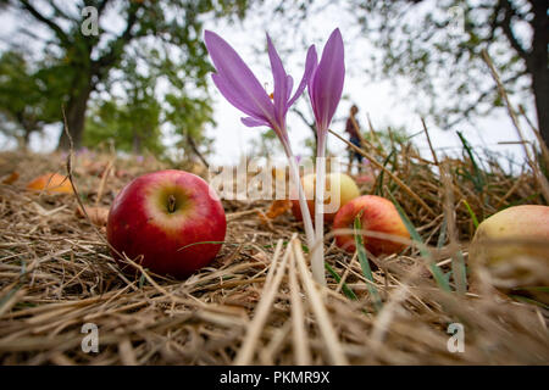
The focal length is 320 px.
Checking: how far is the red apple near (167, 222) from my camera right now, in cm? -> About 20.4 cm
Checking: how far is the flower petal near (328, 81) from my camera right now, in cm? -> About 17.7 cm
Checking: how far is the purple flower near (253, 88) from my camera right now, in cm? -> About 18.3 cm
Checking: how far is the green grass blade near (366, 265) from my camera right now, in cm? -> About 17.4 cm
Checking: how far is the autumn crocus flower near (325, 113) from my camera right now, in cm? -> About 19.0 cm
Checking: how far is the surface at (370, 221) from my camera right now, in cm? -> About 28.4 cm
